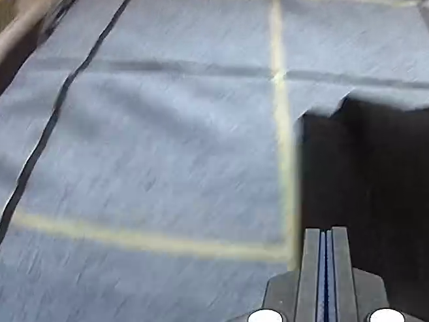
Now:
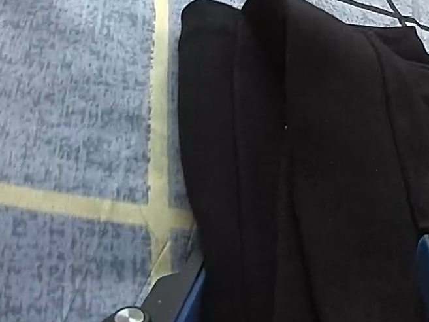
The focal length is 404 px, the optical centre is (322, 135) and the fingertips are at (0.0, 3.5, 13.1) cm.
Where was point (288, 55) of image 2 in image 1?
[371, 140]
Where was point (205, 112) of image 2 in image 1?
[322, 185]
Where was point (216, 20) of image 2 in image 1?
[320, 126]
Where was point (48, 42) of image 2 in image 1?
[209, 154]
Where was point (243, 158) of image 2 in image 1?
[348, 210]
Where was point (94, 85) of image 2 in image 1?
[245, 178]
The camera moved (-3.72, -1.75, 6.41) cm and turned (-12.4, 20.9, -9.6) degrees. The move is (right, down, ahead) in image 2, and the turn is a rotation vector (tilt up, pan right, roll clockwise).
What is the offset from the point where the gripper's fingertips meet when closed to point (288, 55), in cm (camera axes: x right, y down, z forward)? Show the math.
Match in image 1: (371, 140)
Lens distortion: small
Corrected for the turn = (371, 140) rotated by (12.4, -20.9, 9.6) degrees = (227, 46)
Disparity in x = 227 − 288 = -61 px
Pixels from centre = 227 − 322 = -95 px
Depth = (focal length × move right − pixels from centre × move ahead) / disparity = (404 × (-3.72) − (-95) × 6.41) / (-61) = (-1502.88 − (-608.95)) / (-61) = -893.93 / (-61) = 14.7 cm
Right of the camera = (x − centre x) × depth / focal length = (288 − 322) × 14.7 / 404 = -1.2 cm
Down from the camera = (y − centre y) × depth / focal length = (55 − 135) × 14.7 / 404 = -2.9 cm
Offset = (right, down, depth) − fingertips = (-1.2, -2.9, 14.7) − (0.0, 3.5, 13.1) = (-1.2, -6.4, 1.6) cm
Would the fingertips close on that exact spot? no
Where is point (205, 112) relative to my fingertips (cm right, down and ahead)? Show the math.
Match in image 1: (322, 185)
Lens distortion: too large to triangulate
Estimated depth ≈ 13.1 cm
Right of the camera = (x − centre x) × depth / focal length = (205 − 322) × 13.1 / 404 = -3.8 cm
Down from the camera = (y − centre y) × depth / focal length = (112 − 135) × 13.1 / 404 = -0.7 cm
Offset = (right, down, depth) − fingertips = (-3.8, -0.7, 13.1) − (0.0, 3.5, 13.1) = (-3.8, -4.2, 0.0) cm
Would the fingertips close on that exact spot? no
